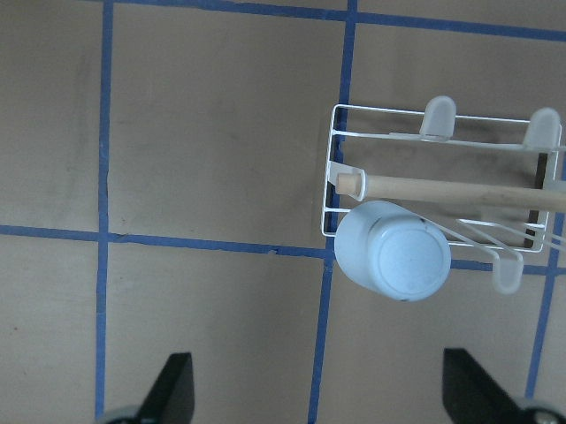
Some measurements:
Prompt: The wooden rod at [459, 190] is how far from the camera?
Response: It's 25.0 cm away.

Prompt: in the picture how much farther away the surface at [340, 140] is than the surface at [408, 240]
Response: Estimated 14.5 cm.

Prompt: Determine whether the surface at [182, 357] is positioned farther from the camera than the surface at [369, 302]. (yes/no)
Response: no

Prompt: Can you tell if the surface at [332, 299] is more than 20 cm away from the camera? (yes/no)
Response: yes

Prompt: Estimate depth: the surface at [225, 235].
Response: Roughly 43.2 cm from the viewpoint.

Prompt: If I'm looking through this camera, how far away is the surface at [419, 186]?
Response: I'd say 25.0 cm.

